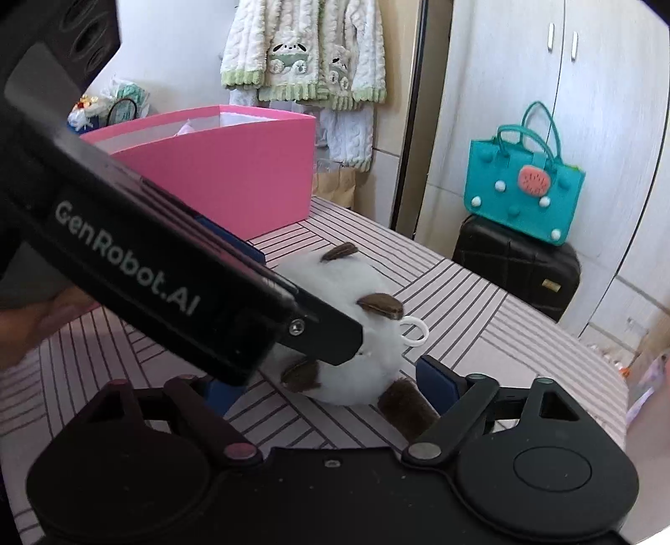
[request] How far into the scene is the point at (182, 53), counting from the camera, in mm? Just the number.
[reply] 982
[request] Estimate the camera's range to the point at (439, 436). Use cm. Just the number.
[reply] 6
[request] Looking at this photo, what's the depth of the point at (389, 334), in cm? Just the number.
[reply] 13
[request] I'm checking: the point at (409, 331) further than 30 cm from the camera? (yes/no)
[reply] No.
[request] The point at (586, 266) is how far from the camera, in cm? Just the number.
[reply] 71
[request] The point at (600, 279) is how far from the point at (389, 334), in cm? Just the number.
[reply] 97
